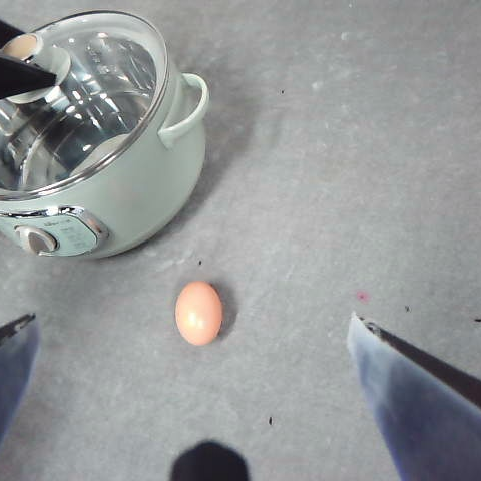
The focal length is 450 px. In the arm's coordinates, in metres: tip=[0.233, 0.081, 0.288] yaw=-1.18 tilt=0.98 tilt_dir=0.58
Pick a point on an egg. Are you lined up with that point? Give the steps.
Egg: pixel (198, 314)
Where the gripper would land if lowered vertically: (293, 459)
Offset right in the image ~ -0.066 m
Offset up in the image ~ 0.110 m
Image right, in the arm's axes = (cos(yaw), sin(yaw)) = (cos(-1.18), sin(-1.18)) = (0.381, -0.925)
Image up, in the arm's axes = (-sin(yaw), cos(yaw)) = (0.925, 0.381)
Move = offset right * image right + offset up * image up = -0.066 * (0.381, -0.925) + 0.110 * (0.925, 0.381) = (0.077, 0.103) m
New position = tip + move = (0.233, 0.081) + (0.077, 0.103) = (0.310, 0.184) m
Distance to move = sqrt(0.077**2 + 0.103**2) = 0.129 m
Lined up (within 0.02 m)? 0.129 >= 0.02, so no
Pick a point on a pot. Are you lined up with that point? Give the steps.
Pot: pixel (90, 130)
Where the gripper would land if lowered vertically: (293, 459)
Offset right in the image ~ -0.193 m
Offset up in the image ~ 0.346 m
Image right, in the arm's axes = (cos(yaw), sin(yaw)) = (cos(-1.18), sin(-1.18)) = (0.381, -0.925)
Image up, in the arm's axes = (-sin(yaw), cos(yaw)) = (0.925, 0.381)
Move = offset right * image right + offset up * image up = -0.193 * (0.381, -0.925) + 0.346 * (0.925, 0.381) = (0.247, 0.310) m
New position = tip + move = (0.233, 0.081) + (0.247, 0.310) = (0.480, 0.391) m
Distance to move = sqrt(0.247**2 + 0.310**2) = 0.396 m
Lined up (within 0.02 m)? 0.396 >= 0.02, so no
